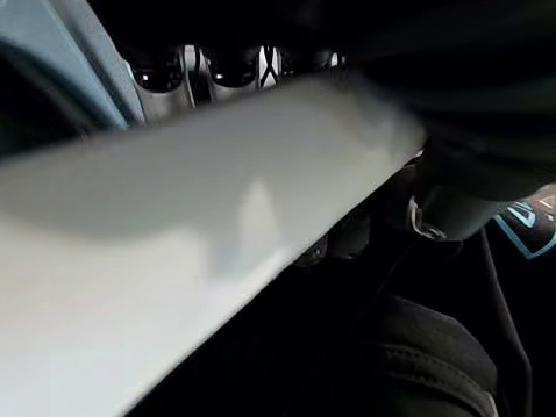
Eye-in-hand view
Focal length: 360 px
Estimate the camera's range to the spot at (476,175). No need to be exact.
Somewhere near 77 mm.
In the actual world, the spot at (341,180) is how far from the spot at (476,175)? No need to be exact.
Estimated: 29 mm.
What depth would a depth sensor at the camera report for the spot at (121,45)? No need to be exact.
The depth is 74 mm.
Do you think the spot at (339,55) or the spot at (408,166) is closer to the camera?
That's the spot at (339,55).
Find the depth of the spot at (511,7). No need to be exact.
It's about 56 mm away.
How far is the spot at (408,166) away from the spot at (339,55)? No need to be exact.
Roughly 39 mm in a straight line.
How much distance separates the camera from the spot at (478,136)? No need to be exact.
Estimated at 67 mm.
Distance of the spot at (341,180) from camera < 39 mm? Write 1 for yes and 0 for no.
0
